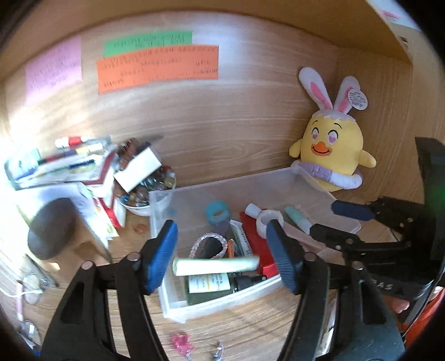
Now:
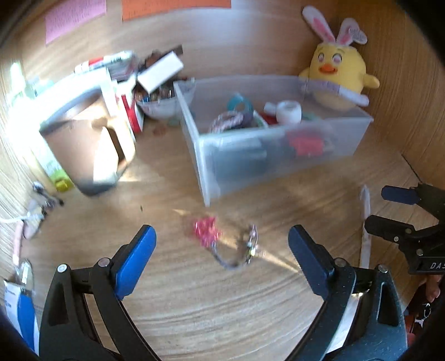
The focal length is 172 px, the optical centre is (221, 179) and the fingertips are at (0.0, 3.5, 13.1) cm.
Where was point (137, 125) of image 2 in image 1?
[118, 224]
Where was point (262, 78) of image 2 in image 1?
[246, 177]
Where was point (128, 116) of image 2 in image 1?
[109, 216]
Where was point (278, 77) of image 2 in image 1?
[264, 173]
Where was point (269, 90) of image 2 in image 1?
[253, 187]
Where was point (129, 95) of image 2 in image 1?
[107, 195]
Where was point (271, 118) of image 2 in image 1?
[251, 220]
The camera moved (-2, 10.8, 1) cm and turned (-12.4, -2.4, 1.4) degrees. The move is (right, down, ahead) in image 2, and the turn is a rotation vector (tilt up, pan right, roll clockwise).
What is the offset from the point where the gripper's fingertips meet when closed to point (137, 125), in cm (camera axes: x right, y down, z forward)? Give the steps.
In image 1: (118, 224)
Lens distortion: too large to triangulate
Depth by eye ≈ 23.7 cm
Right of the camera ≈ -13.3 cm
Down from the camera ≈ -8.6 cm
Offset = (right, down, depth) - fingertips = (-13.3, -8.6, 23.7) - (0.0, 3.5, 13.1) = (-13.3, -12.1, 10.6) cm
If I closed now, would that point be between the fingertips? no
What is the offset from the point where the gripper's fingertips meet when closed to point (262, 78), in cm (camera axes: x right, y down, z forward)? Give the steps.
In image 1: (246, 177)
Lens distortion: too large to triangulate
Depth by eye ≈ 23.9 cm
Right of the camera ≈ 6.7 cm
Down from the camera ≈ -16.5 cm
Offset = (right, down, depth) - fingertips = (6.7, -16.5, 23.9) - (0.0, 3.5, 13.1) = (6.7, -20.0, 10.8) cm
If I closed now, would that point be between the fingertips? no
